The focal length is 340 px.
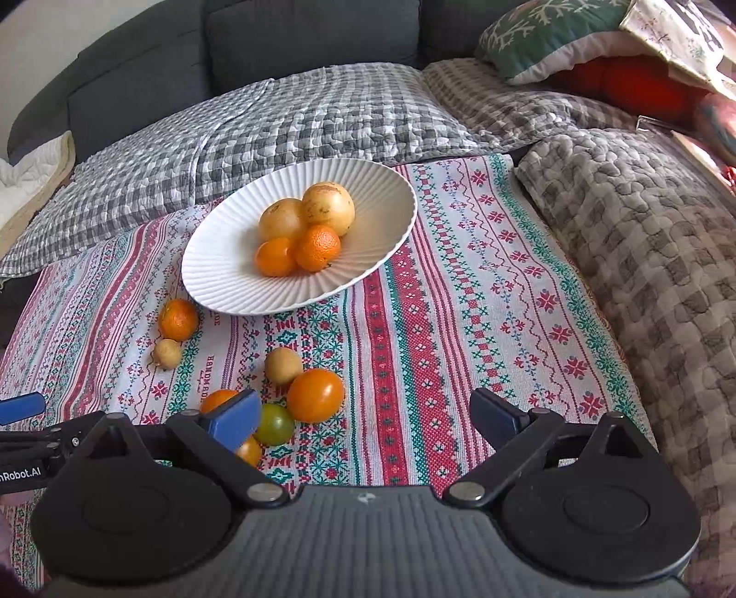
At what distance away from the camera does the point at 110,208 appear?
0.405 metres

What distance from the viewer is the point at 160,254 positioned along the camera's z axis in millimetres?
352

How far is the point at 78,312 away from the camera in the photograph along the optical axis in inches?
12.97

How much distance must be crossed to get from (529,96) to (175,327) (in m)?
0.481

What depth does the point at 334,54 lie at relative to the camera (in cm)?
64.9

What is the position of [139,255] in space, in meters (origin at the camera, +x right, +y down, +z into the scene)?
(-0.293, -0.073, 0.371)

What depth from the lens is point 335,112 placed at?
0.402m

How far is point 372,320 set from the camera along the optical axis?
23.8 centimetres

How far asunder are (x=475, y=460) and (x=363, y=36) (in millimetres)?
860

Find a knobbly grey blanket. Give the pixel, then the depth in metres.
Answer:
(643, 220), 0.196 metres

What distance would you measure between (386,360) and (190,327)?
167 millimetres

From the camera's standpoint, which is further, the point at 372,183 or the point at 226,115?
the point at 226,115

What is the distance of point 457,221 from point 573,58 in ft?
1.115

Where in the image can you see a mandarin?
(178, 319)

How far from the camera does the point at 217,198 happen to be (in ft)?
1.330

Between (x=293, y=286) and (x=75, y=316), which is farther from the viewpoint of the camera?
(x=75, y=316)

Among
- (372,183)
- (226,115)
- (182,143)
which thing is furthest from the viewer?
(226,115)

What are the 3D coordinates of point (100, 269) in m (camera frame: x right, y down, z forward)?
(-0.381, -0.062, 0.381)

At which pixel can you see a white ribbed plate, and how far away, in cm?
(221,281), 27.0 cm

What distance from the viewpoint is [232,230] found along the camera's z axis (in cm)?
31.9

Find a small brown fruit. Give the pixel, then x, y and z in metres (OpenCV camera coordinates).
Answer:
(168,352), at (-0.159, 0.032, 0.242)
